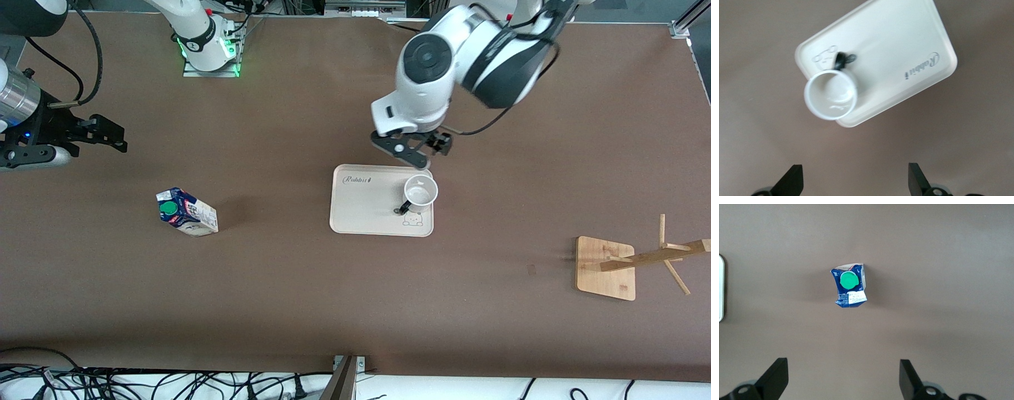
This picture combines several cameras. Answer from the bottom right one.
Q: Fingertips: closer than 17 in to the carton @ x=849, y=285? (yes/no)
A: yes
